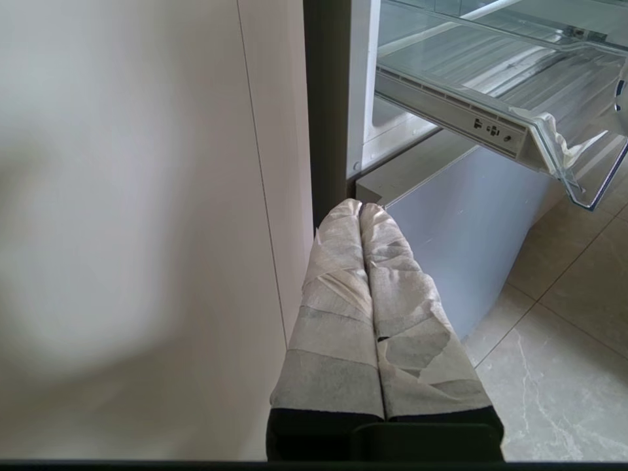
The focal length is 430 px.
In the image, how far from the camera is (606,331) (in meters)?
1.350

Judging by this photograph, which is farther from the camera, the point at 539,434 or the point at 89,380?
the point at 539,434

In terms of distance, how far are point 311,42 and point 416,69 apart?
0.136 metres

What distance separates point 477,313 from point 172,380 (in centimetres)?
92.1

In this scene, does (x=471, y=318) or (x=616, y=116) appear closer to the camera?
(x=616, y=116)

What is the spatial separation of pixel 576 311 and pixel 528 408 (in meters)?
0.400

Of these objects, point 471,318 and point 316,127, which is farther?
point 471,318

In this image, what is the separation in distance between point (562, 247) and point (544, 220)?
136 mm

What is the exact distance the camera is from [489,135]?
44.4 cm

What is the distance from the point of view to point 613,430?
45.45 inches

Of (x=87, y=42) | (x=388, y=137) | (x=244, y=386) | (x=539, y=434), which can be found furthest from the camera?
(x=539, y=434)

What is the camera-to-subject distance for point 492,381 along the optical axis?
1259mm

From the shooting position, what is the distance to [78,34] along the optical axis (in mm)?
281

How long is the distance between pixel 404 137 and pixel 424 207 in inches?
3.83

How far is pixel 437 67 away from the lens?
22.15 inches

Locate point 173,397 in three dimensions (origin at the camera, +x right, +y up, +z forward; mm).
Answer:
(-188, -215, 573)

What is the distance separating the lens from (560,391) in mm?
1231

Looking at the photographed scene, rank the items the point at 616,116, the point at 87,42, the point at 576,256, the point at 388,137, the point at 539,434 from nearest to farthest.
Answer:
the point at 87,42 < the point at 616,116 < the point at 388,137 < the point at 539,434 < the point at 576,256

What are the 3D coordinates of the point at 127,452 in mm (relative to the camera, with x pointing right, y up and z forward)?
(-245, -285, 565)

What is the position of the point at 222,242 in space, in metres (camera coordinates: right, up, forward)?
(-0.102, -0.007, 0.477)

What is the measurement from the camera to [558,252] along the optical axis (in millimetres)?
1562

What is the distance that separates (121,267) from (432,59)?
0.456 meters

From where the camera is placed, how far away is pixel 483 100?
434 millimetres
